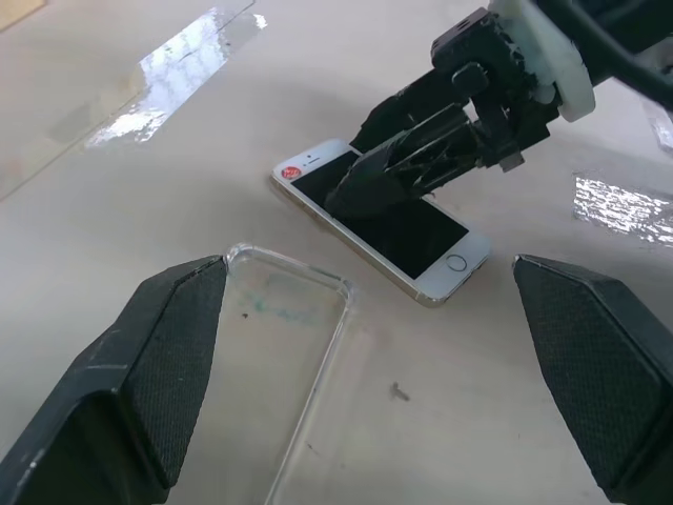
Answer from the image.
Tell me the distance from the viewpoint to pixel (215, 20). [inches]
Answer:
13.0 in
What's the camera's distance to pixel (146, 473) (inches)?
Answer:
2.6 in
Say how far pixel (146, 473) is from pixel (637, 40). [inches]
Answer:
7.1 in
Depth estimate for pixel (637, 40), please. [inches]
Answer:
5.3 in
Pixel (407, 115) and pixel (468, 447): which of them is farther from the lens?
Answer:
Pixel (407, 115)
